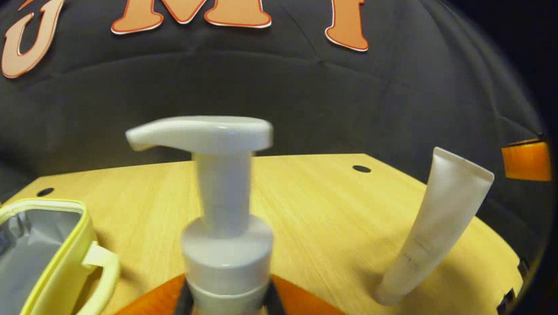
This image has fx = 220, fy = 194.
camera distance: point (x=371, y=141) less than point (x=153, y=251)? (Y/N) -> N.
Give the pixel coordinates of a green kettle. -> No green kettle in view.
